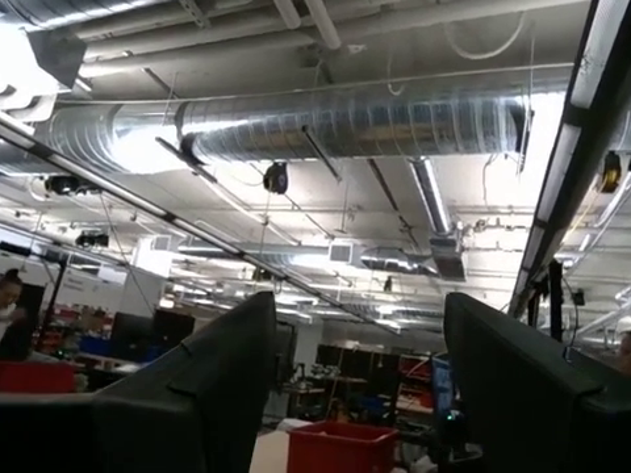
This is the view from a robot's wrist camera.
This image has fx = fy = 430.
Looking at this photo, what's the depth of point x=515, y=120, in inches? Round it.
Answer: About 91 inches.
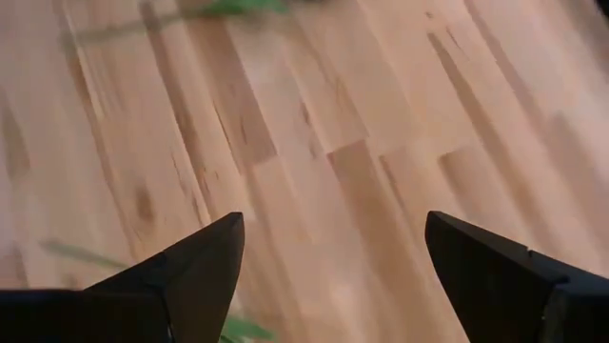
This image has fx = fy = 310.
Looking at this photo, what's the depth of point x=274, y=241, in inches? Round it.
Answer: About 12 inches.
